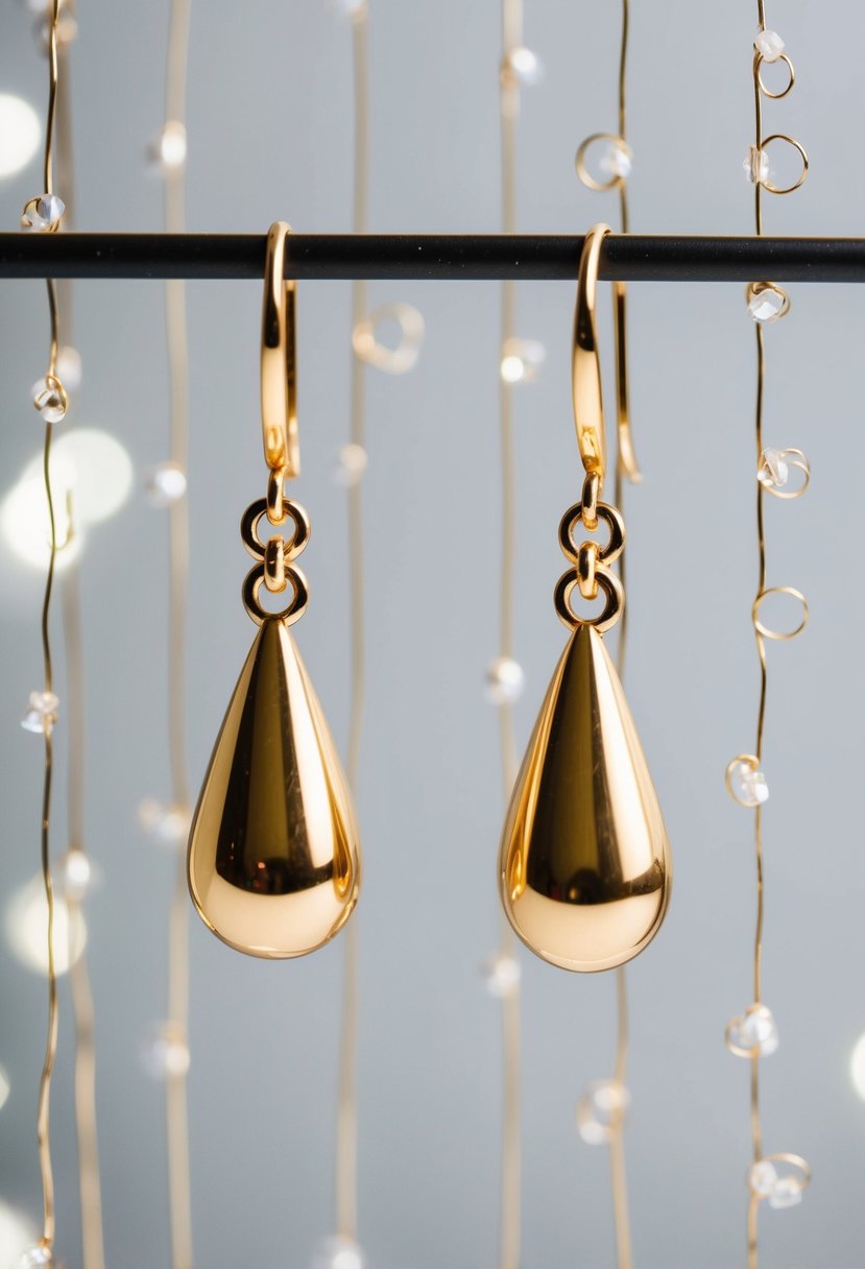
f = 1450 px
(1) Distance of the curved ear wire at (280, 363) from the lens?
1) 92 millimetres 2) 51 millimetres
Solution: 1) 92 millimetres
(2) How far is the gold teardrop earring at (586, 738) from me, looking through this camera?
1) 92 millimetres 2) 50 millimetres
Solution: 1) 92 millimetres
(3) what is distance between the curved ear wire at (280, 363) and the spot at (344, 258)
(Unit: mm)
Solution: 9 millimetres.
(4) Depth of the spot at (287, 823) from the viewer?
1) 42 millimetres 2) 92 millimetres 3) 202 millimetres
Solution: 2) 92 millimetres
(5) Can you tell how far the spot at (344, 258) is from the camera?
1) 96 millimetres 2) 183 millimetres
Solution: 1) 96 millimetres
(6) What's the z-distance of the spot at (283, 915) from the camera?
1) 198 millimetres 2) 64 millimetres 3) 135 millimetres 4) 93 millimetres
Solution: 4) 93 millimetres
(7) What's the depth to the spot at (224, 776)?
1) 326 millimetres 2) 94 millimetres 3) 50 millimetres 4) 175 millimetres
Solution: 2) 94 millimetres
